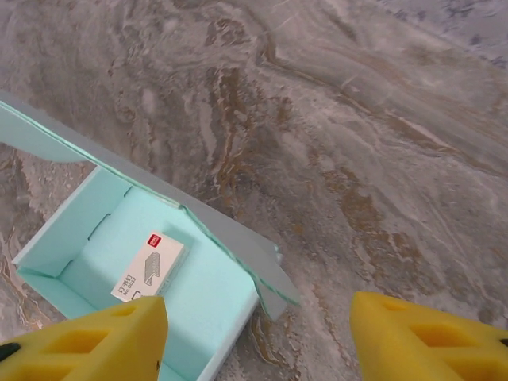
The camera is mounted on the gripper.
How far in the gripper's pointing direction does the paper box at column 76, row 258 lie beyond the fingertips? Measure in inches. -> about 5.2 in
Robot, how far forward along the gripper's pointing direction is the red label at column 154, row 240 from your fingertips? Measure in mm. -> about 127 mm
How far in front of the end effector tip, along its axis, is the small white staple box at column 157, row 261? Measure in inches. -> about 4.5 in
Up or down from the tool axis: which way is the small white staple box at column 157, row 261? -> down
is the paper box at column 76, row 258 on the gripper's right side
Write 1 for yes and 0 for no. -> 0
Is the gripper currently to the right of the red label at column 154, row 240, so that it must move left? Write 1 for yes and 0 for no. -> 1
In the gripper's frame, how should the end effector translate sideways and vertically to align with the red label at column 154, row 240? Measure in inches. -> left by 3.0 in, down by 2.4 in
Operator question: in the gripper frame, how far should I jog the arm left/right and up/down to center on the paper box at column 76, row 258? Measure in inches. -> left by 5.7 in, down by 3.3 in
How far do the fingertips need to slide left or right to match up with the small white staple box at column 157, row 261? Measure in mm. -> left by 72 mm
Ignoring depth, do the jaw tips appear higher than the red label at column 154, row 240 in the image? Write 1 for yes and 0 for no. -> 0
